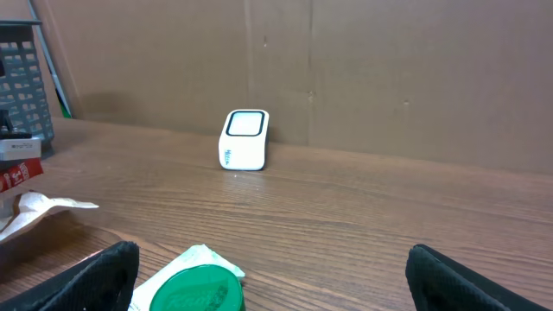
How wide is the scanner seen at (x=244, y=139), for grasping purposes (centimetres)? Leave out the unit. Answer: 9.3
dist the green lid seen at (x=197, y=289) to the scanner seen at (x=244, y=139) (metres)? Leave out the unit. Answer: 0.350
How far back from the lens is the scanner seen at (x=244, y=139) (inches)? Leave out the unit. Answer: 21.0
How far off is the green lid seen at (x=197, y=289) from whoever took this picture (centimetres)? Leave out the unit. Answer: 20.9
